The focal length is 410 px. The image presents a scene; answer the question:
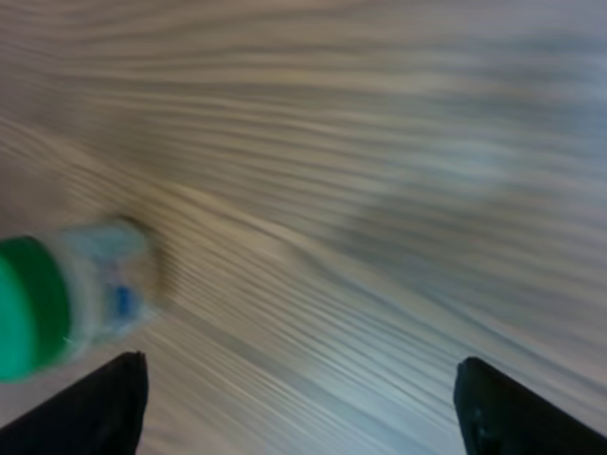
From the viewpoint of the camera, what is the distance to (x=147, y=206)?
24.4 cm

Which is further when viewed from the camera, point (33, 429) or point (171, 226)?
point (171, 226)

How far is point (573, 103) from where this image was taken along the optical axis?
5.53 inches

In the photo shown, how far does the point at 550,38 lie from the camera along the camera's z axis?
0.140m

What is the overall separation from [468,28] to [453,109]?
0.029m

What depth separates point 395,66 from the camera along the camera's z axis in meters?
0.166

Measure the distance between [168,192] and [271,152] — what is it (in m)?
0.073

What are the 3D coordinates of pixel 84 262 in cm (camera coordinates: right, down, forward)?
(-10.8, 1.7, 20.1)

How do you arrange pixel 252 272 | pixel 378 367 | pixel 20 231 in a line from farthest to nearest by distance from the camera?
pixel 20 231, pixel 252 272, pixel 378 367

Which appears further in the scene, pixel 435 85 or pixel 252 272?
pixel 252 272

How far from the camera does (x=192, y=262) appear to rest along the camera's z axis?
0.235 m

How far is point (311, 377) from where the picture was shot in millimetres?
211

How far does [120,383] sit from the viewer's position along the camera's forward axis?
0.082m

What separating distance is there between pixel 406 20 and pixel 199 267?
0.162 metres

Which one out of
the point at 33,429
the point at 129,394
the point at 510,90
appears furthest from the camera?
the point at 510,90

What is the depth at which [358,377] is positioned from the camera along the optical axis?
19.8 centimetres

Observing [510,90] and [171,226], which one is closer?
[510,90]

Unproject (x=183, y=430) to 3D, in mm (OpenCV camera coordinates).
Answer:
(-78, 132, 265)

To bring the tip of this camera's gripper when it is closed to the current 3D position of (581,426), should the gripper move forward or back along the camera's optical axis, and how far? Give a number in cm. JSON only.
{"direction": "back", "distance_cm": 3.3}

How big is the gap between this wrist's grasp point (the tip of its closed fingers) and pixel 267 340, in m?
0.129

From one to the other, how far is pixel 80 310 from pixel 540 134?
212mm

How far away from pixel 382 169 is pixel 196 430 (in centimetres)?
20.2

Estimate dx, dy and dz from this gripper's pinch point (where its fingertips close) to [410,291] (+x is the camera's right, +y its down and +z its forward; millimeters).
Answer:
(47, -7, 84)

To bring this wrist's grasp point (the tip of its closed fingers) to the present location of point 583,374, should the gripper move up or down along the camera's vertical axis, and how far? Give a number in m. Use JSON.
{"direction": "down", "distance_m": 0.021}

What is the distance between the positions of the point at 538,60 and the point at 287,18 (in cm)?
10.4

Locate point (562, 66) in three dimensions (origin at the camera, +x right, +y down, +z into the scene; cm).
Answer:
(8.9, -5.6, 14.0)

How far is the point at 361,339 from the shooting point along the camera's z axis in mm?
194
